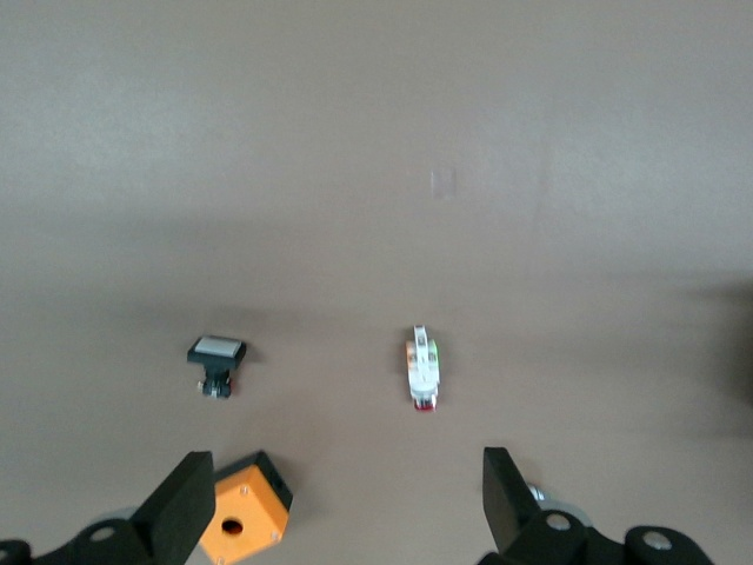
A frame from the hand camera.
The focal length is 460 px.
The gripper's vertical error to the orange box near (x=238, y=510), expressed in its own frame, is 0.181 m down.
The remaining forward travel before the fingers are even with the orange box near (x=238, y=510) is 0.267 m.
The left-right offset of the red button near (x=422, y=372) with respect to the end effector is 0.051 m to the right.
With respect to the gripper tips, the lateral displacement of the orange box near (x=238, y=510) is 0.130 m to the left.
Looking down the gripper's axis, the fingertips are behind the red button near (x=422, y=372) by 0.277 m.
